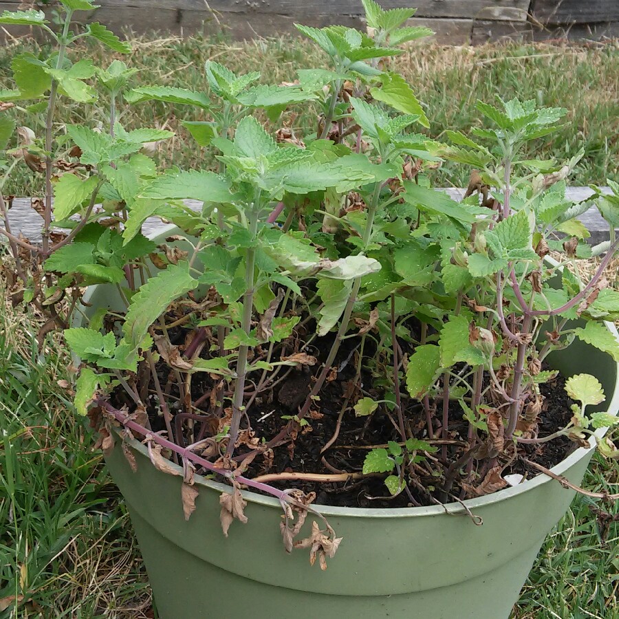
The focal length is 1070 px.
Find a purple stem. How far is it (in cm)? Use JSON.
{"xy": [190, 453], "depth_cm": 65.3}
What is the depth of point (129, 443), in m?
0.671
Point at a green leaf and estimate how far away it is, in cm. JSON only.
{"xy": [188, 186], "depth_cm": 57.9}
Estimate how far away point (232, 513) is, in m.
0.638
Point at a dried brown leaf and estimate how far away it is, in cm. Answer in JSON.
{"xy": [269, 318], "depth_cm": 64.0}
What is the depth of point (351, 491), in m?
0.755
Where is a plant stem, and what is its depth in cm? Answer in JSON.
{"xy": [246, 329], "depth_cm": 63.3}
